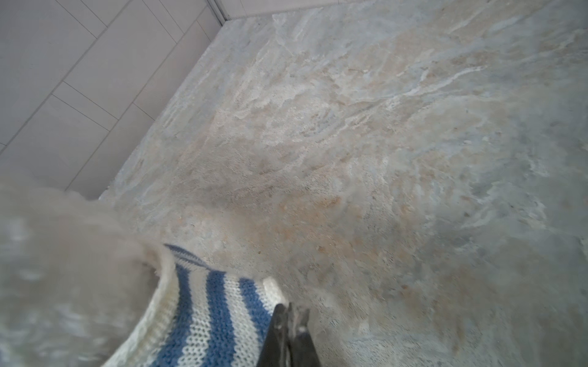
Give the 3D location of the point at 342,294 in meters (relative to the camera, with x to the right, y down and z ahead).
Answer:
(0.066, 0.101, 0.230)

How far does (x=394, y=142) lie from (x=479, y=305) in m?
0.183

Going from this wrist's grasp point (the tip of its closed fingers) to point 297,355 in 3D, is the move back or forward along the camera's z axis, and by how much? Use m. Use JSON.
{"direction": "back", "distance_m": 0.030}

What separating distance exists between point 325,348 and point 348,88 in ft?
1.129

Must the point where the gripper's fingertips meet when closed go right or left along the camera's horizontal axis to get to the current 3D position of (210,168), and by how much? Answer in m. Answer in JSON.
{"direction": "left", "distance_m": 0.140}

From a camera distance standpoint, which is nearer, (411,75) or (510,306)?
(510,306)

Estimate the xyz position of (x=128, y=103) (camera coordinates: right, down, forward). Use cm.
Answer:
(-43.1, -24.7, 57.7)

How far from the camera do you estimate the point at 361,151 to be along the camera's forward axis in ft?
0.941

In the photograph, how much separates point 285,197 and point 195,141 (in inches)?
10.94

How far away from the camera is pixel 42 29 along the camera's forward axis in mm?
433

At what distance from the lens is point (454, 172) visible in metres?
0.231

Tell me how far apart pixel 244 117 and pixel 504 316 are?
44.0 centimetres

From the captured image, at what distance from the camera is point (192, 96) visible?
1.779 ft

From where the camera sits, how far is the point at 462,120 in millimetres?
249

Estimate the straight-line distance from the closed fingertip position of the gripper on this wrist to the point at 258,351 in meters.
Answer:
0.031

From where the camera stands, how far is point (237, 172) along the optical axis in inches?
14.53

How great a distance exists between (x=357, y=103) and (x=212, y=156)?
0.923ft

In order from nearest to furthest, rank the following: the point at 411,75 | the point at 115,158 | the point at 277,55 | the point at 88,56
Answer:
the point at 411,75 → the point at 277,55 → the point at 88,56 → the point at 115,158

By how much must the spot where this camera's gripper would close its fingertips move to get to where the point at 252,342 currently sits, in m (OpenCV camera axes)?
(-0.015, 0.023, 0.017)

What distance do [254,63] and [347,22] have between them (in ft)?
0.698

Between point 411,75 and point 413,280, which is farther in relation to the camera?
point 411,75

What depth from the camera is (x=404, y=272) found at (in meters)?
0.215

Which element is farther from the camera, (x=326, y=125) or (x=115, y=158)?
(x=115, y=158)

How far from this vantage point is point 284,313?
8.5cm

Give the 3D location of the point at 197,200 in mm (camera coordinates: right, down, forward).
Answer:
(-158, 6, 382)

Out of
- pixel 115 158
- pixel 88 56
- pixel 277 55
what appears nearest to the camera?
pixel 277 55

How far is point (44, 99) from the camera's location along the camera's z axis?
46.3cm
